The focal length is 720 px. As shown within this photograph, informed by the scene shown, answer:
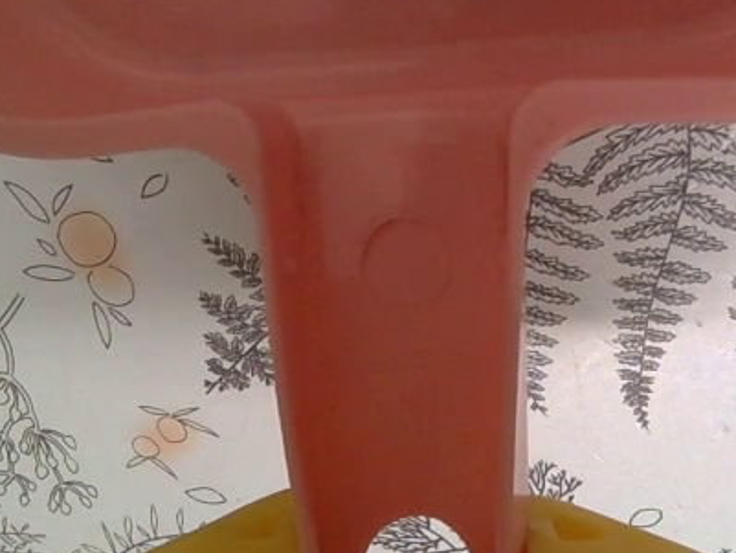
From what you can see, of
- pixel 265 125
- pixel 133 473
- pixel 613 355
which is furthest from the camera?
pixel 133 473

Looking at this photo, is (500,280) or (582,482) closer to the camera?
(500,280)

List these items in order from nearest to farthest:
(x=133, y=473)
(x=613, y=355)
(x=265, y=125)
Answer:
1. (x=265, y=125)
2. (x=613, y=355)
3. (x=133, y=473)

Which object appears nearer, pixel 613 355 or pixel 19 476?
pixel 613 355

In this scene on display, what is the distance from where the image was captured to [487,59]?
9.5 cm

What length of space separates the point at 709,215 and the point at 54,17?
0.10 m

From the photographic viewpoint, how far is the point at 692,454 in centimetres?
12.4

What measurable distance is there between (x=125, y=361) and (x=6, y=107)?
3.23 inches

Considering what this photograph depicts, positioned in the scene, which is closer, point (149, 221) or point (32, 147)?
point (32, 147)

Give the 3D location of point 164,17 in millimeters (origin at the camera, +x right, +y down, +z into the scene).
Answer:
(-29, -37, 102)

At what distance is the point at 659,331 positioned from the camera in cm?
11.6

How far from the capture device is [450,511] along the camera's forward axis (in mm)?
75

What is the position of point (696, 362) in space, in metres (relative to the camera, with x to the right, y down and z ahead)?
(0.055, 0.014, 0.117)

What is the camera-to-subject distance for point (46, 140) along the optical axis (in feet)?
0.22

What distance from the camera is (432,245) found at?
0.07m

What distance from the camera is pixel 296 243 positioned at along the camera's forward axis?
0.224 feet

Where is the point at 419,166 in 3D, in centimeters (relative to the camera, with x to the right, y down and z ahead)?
(0.5, -1.0, 6.6)

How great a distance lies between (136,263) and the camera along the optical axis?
5.42 inches

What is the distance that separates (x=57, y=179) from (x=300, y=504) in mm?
89

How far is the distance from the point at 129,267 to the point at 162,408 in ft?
0.10

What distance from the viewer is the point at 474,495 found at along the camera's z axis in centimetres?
7.4

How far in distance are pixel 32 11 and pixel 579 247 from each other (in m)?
0.09

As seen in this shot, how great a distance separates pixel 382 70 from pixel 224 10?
24 mm
